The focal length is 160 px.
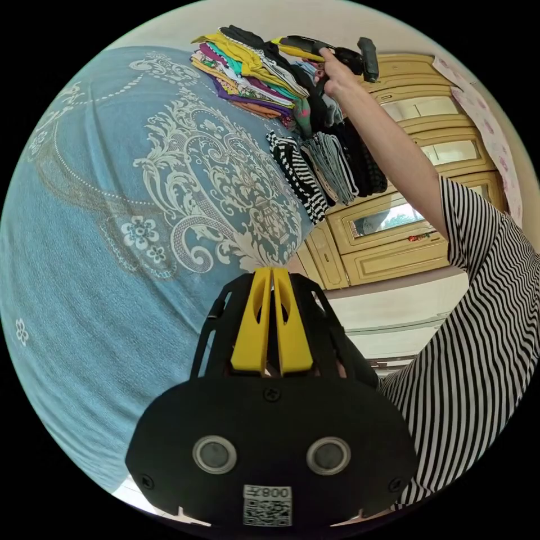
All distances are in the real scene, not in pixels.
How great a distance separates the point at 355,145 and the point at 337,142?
0.326ft

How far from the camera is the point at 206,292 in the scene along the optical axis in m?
0.189

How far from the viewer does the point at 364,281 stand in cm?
167.1

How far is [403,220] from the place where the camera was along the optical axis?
43.13 inches

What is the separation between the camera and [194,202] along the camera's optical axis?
0.673 feet

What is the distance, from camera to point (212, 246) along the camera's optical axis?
21.3cm

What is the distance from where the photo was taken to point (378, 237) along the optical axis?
1294 millimetres

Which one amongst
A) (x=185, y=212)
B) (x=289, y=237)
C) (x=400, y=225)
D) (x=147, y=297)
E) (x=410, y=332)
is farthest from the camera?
(x=410, y=332)

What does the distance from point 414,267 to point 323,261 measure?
3.408 feet

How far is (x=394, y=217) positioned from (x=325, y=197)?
2.661ft

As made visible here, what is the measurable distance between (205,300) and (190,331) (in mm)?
43

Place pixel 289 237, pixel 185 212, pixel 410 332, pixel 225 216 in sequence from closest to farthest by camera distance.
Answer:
pixel 185 212
pixel 225 216
pixel 289 237
pixel 410 332

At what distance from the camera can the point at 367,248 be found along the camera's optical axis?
4.625ft

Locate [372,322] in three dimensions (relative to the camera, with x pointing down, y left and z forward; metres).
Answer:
(0.628, -1.290, 1.768)

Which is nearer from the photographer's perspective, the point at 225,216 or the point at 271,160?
the point at 225,216

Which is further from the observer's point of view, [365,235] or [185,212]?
[365,235]

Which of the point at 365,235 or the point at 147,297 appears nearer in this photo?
the point at 147,297

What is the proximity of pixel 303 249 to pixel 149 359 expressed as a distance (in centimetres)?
176.3

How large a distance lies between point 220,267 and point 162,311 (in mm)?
98

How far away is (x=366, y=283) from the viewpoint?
167.1 centimetres

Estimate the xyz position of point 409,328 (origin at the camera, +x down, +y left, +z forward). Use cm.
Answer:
(71.6, -179.9, 153.6)

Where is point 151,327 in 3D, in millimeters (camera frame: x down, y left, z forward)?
(55, 126, 128)

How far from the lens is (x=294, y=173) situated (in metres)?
0.481
